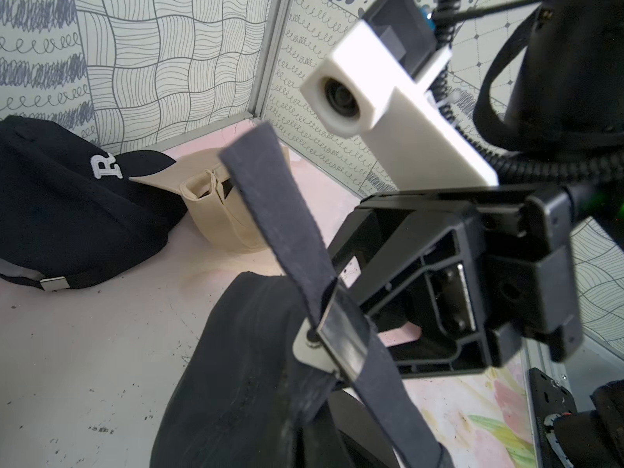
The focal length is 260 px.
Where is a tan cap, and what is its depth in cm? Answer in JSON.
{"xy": [217, 208], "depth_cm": 27.4}
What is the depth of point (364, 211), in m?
0.14
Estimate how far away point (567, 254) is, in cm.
9.5
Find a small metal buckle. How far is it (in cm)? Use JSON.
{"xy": [51, 283], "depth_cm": 26.0}
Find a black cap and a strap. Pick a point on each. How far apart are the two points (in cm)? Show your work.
Black cap: pixel (35, 199), depth ≈ 25.0 cm
Strap: pixel (240, 156), depth ≈ 5.0 cm
Difference in the image plane ≈ 24.1 cm
Depth difference = 25.0 - 5.0 = 20.0 cm
Straight-line distance = sqrt(difference in the image plane^2 + depth difference^2) = sqrt(24.1^2 + 20.0^2) = 31.3 cm
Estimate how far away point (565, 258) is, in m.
0.10
